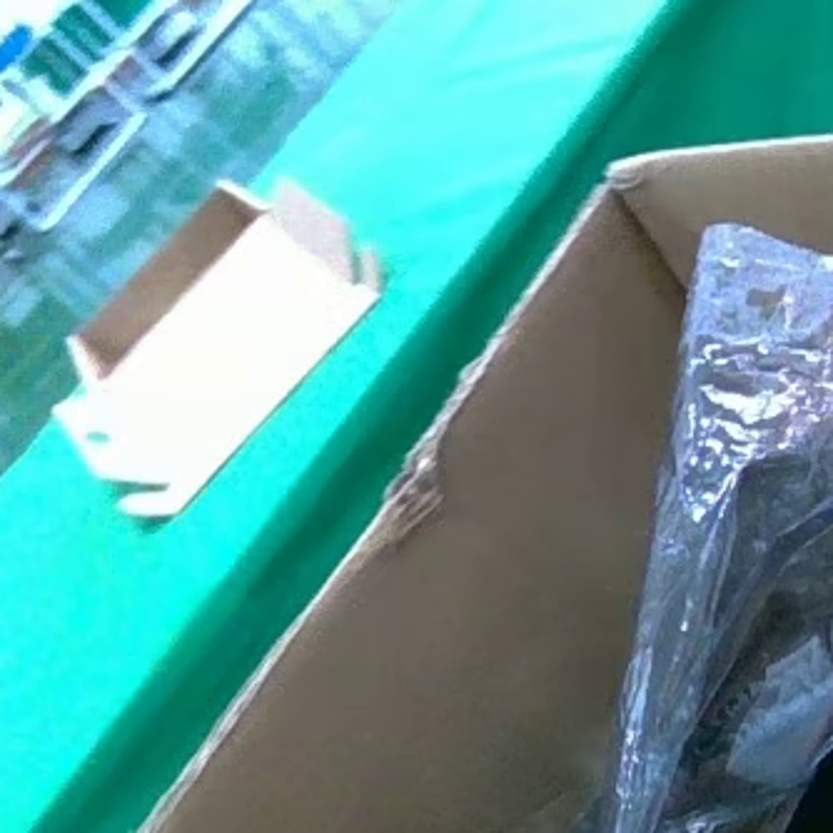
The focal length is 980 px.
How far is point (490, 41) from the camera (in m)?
0.976
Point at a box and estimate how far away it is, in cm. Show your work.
Location: (213, 332)
Endpoints: (88, 464), (325, 210)
Size in the image = sqrt((325 - 88)^2 + (464 - 210)^2) = 347 px
Physical size: about 29.4 cm
Distance from the camera = focal length * physical size / size in the image = 980 * 29.4 / 347 = 83.0 cm
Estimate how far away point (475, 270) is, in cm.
73.6
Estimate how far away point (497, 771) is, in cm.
30.9
